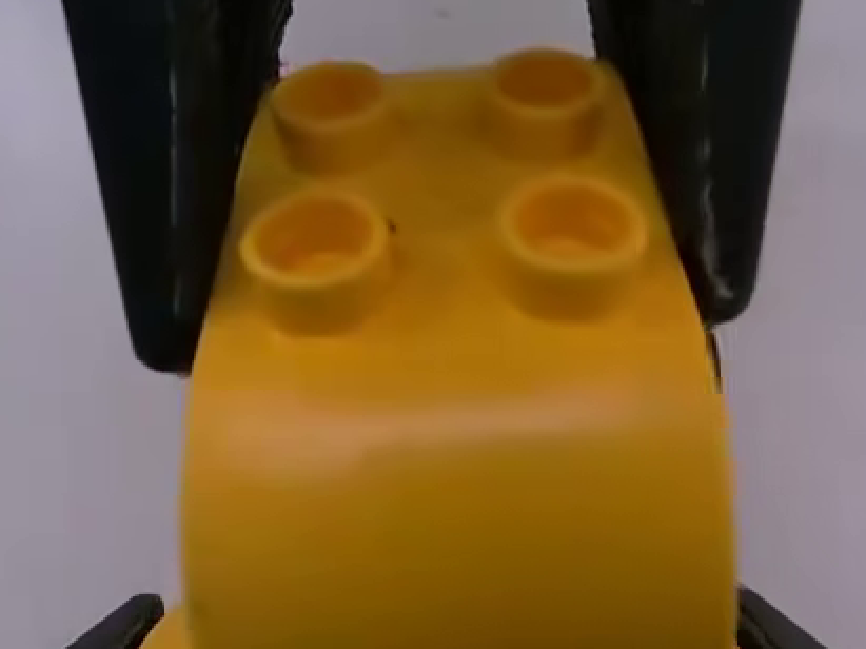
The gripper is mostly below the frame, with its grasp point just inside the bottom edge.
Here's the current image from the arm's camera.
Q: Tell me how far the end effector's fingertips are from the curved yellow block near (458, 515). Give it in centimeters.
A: 4.9
